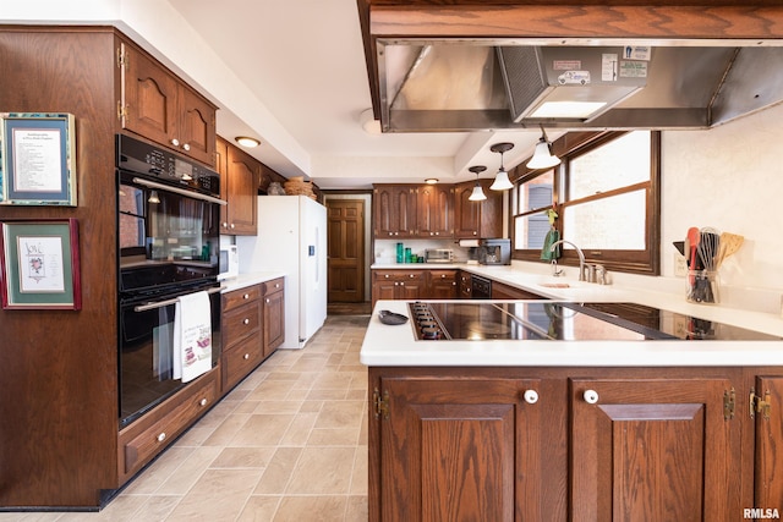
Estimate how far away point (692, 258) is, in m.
1.514
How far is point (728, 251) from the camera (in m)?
1.472
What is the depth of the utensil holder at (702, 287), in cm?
149.3
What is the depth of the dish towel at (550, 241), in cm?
302.9
